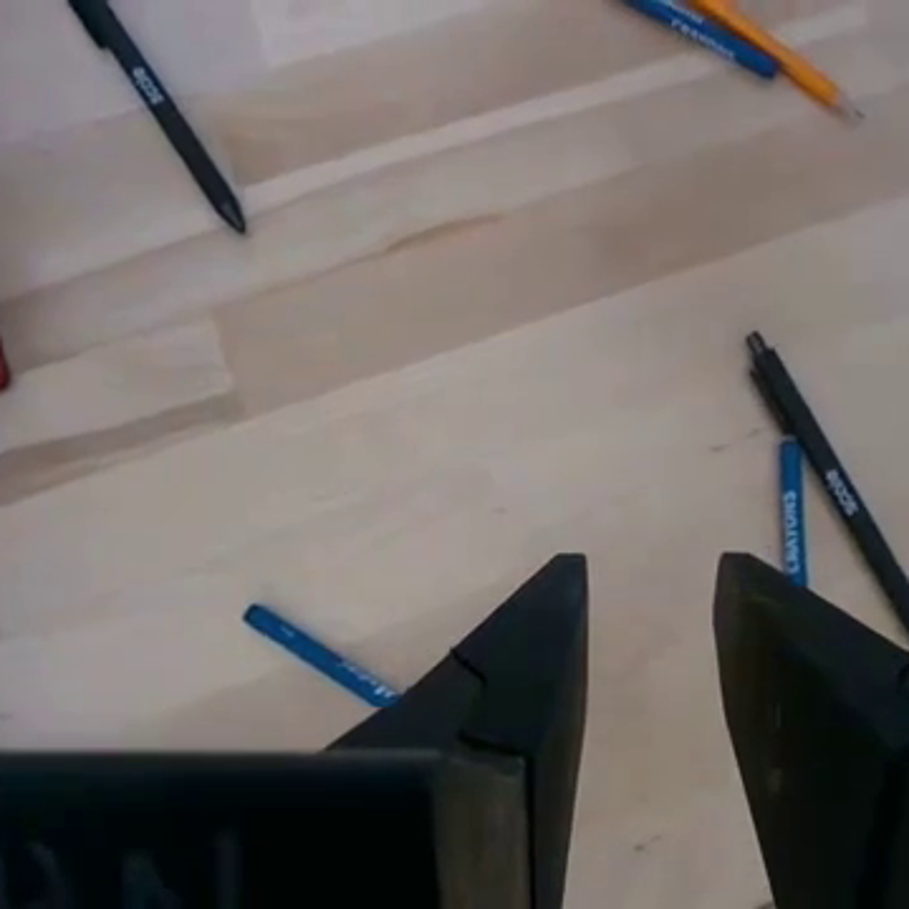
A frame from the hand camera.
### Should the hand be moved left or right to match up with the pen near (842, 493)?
right

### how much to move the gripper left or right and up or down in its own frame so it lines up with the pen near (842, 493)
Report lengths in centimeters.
right 9.4 centimetres and down 6.6 centimetres

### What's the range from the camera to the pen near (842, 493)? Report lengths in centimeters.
32.2 centimetres

